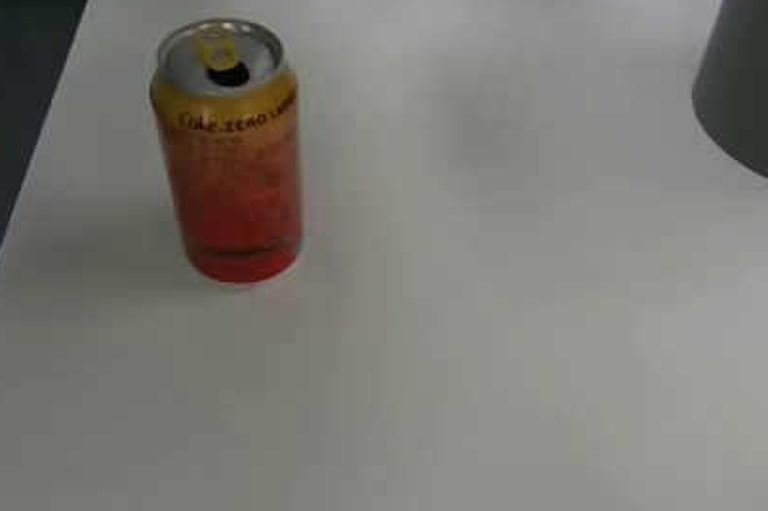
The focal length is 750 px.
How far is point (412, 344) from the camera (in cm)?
39.1
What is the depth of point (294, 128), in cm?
34.2
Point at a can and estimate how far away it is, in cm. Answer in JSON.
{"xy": [225, 117], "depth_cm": 31.5}
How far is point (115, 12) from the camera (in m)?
0.551
